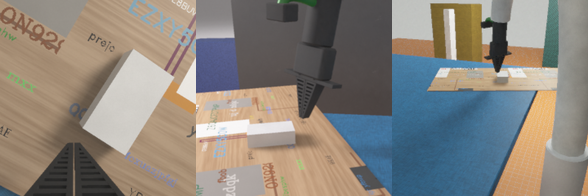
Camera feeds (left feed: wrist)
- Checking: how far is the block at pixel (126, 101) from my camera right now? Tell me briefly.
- I'd estimate 19.7 cm.
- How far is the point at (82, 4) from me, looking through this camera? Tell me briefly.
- About 20.8 cm from the camera.
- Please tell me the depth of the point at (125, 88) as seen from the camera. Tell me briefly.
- It's roughly 19.6 cm from the lens.
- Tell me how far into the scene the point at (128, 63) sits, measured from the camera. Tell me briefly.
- Approximately 19.5 cm.
